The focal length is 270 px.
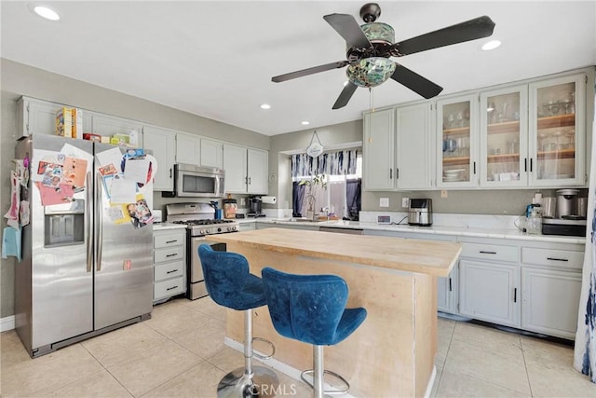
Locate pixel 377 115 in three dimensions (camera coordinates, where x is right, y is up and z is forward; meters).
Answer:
(1.08, 1.14, 3.71)

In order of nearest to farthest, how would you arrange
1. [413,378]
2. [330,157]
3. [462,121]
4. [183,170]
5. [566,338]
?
[413,378]
[566,338]
[462,121]
[183,170]
[330,157]

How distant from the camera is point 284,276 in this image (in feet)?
4.07

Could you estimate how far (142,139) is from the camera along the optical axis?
3439 millimetres

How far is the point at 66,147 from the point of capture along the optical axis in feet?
7.67

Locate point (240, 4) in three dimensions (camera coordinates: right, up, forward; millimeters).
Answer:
(-372, 1264, 1777)

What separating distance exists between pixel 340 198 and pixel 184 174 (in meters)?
2.61

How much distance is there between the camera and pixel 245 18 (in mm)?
1917

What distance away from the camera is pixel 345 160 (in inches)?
188

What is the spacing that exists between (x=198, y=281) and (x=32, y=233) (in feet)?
5.84

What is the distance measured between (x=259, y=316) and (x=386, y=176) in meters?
2.44

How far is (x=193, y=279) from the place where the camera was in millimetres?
3480

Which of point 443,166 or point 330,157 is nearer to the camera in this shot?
point 443,166

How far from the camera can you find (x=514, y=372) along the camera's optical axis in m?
2.03

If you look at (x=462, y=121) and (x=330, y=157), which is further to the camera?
(x=330, y=157)

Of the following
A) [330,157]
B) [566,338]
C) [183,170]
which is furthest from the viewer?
[330,157]

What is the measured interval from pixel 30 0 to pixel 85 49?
1.87 ft

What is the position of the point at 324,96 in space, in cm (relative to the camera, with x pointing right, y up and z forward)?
(32, 124, 331)

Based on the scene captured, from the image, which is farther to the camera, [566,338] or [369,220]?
[369,220]

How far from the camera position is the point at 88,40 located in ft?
7.17

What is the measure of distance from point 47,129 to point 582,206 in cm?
526

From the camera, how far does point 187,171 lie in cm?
384

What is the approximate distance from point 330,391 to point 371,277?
0.71 meters
